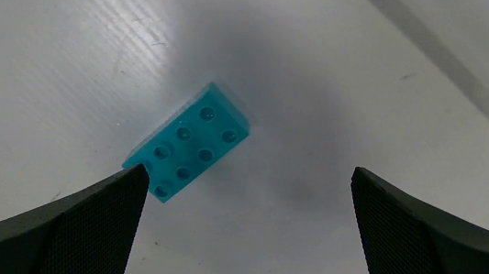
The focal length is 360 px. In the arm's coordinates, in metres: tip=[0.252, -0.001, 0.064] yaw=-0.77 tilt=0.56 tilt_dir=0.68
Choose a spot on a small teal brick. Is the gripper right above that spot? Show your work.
Small teal brick: at (209, 126)
Spot straight below the gripper: (245, 136)
Gap right in the image ≈ -0.019 m
Gap up in the image ≈ 0.007 m
Image right, in the arm's axes = (cos(yaw), sin(yaw)) = (cos(-0.77), sin(-0.77)) = (0.718, -0.696)
Image up, in the arm's axes = (-sin(yaw), cos(yaw)) = (0.696, 0.718)
Move = gap right · image right + gap up · image up = -0.019 · (0.718, -0.696) + 0.007 · (0.696, 0.718) = (-0.009, 0.018) m
New position = tip + move = (0.252, -0.001) + (-0.009, 0.018) = (0.243, 0.017) m
Distance to move = √((-0.009)² + 0.018²) = 0.02012 m
Lined up (within 0.02 m)? 0.02012 ≥ 0.02, so no
